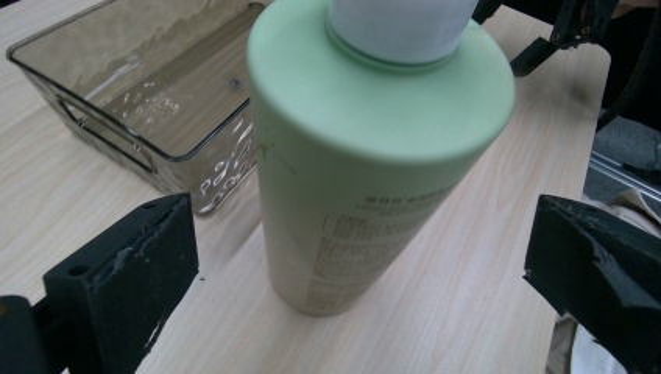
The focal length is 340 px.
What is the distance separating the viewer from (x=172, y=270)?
7.7cm

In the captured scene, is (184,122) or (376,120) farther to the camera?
(184,122)

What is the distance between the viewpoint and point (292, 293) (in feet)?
0.666

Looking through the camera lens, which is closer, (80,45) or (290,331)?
(290,331)

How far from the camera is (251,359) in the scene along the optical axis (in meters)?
0.213

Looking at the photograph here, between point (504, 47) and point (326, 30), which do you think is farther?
point (504, 47)

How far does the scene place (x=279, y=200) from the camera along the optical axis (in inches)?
4.85

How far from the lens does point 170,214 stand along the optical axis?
78mm

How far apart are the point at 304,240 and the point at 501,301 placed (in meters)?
0.190

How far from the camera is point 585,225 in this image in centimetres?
7.2

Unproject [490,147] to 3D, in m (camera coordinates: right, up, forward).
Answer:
(0.157, 0.039, 0.332)

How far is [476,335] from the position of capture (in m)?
0.235

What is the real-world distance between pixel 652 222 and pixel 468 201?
0.194 metres

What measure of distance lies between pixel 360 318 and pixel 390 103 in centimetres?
18.2

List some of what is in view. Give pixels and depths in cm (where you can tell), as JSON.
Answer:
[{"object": "clear tray", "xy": [147, 100]}, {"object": "green bottle", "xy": [374, 156], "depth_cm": 8.6}]

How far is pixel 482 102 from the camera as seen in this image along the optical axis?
0.096 meters

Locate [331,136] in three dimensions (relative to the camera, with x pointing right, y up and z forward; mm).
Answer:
(0, 13, 86)

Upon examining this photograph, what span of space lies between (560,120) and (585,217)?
36.1 centimetres
